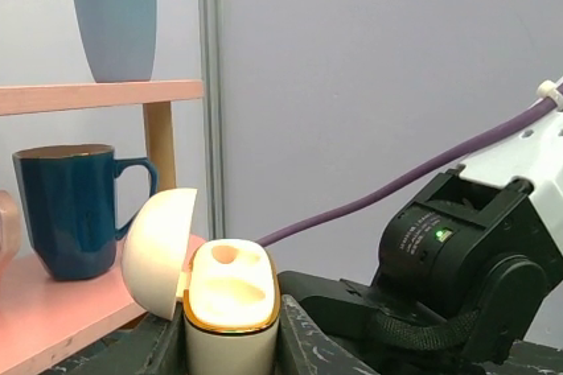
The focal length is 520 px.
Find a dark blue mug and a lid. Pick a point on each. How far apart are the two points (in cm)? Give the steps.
Dark blue mug: pixel (68, 181), depth ≈ 41.6 cm
Lid: pixel (156, 244), depth ≈ 11.0 cm
Offset across the image ≈ 12.9 cm
Depth offset = 41.6 - 11.0 = 30.6 cm
Distance = √(offset across the image² + depth offset²) = √(12.9² + 30.6²) = 33.2 cm
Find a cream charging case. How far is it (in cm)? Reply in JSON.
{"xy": [229, 293], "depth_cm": 11.8}
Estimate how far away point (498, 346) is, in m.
0.249
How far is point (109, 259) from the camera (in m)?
0.467
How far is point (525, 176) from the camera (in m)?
0.251
